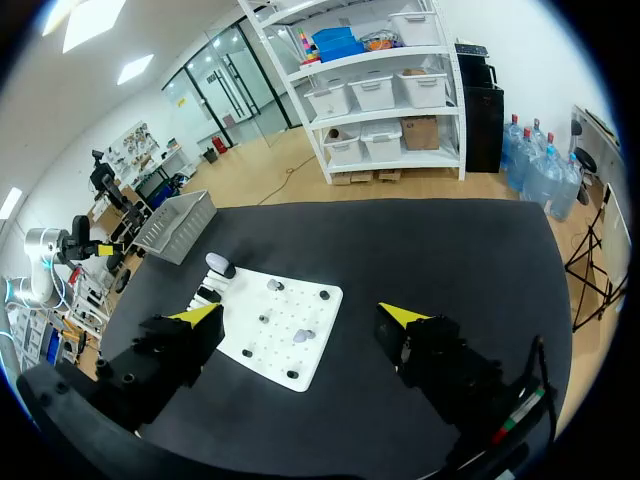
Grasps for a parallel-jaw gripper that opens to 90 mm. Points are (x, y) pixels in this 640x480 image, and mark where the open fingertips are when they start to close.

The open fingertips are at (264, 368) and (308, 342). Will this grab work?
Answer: No

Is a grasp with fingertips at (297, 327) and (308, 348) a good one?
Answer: Yes

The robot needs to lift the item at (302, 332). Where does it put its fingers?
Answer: [[300, 326], [309, 347]]

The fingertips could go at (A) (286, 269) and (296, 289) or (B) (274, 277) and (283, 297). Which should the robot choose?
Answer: B

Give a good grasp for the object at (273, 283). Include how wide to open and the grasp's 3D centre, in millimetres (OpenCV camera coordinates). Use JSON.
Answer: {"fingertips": [[276, 303], [278, 273]], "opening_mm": 57, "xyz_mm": [-47, 87, 328]}

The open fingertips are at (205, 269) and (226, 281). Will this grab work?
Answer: No

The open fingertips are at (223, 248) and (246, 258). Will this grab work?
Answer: No

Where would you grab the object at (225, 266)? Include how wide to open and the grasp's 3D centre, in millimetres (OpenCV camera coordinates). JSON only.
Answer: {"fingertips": [[217, 279], [228, 258]], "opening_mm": 49, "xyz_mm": [-161, 68, 379]}

